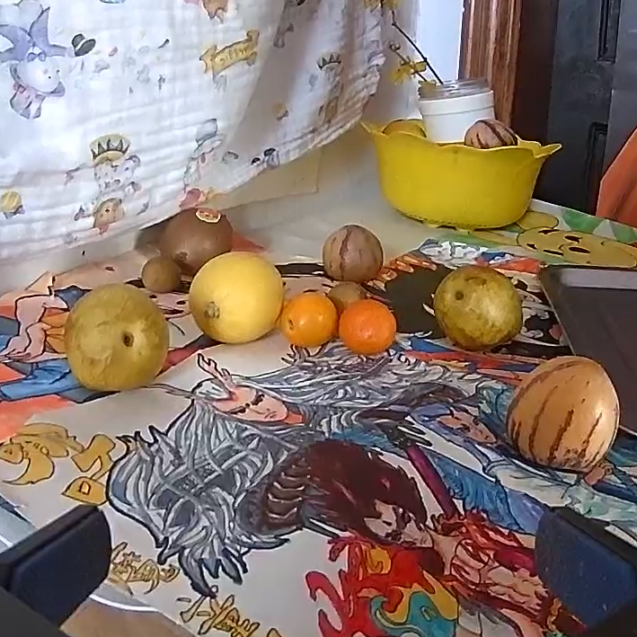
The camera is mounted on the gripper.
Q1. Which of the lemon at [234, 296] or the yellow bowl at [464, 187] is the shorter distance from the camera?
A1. lemon

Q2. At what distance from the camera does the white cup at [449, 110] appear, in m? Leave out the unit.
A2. 0.643

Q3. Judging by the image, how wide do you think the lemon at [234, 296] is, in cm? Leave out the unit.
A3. 5.4

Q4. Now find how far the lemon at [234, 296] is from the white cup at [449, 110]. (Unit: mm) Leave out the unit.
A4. 393

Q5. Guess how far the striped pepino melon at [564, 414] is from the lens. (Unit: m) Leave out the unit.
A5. 0.274

